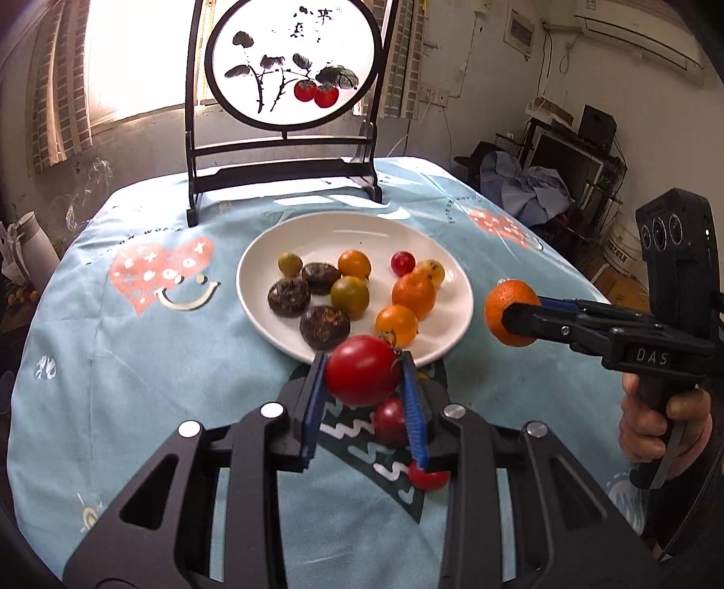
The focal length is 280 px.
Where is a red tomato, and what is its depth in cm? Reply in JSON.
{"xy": [361, 376], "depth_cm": 10.5}
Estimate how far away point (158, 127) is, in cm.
69.4
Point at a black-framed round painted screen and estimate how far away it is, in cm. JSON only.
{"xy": [289, 64], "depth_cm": 34.5}
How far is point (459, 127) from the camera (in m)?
1.222
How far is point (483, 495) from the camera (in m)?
0.045
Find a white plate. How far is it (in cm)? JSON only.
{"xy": [316, 229], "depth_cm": 37.0}
